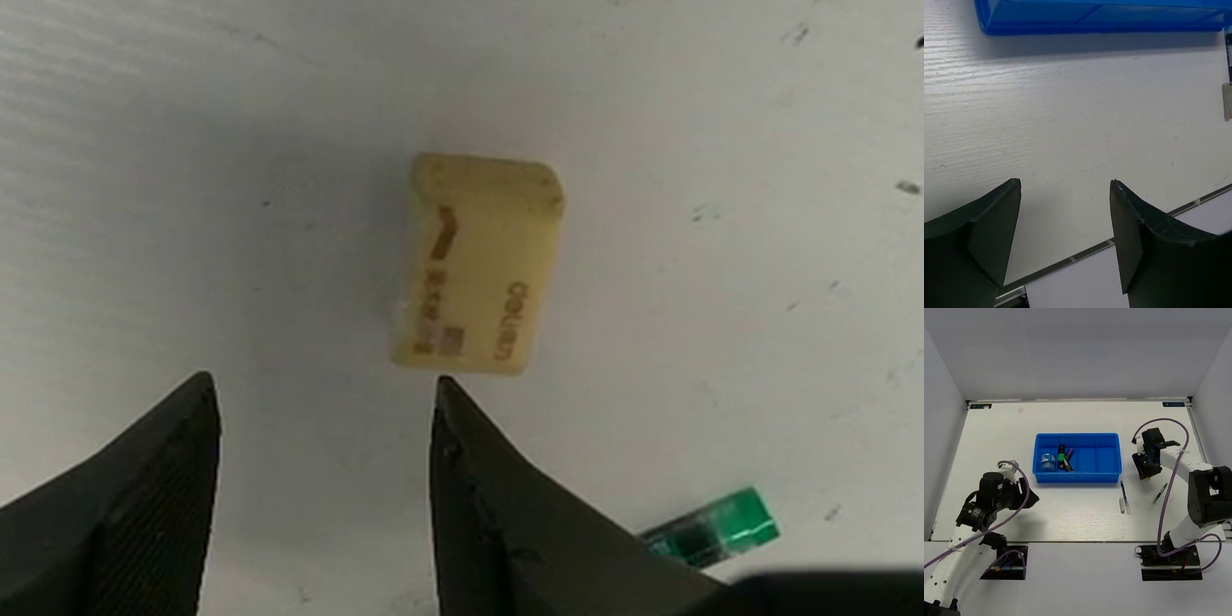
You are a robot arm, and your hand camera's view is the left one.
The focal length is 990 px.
From the end effector fingertips to the beige eraser @ (480,264) it is 3.1 centimeters.
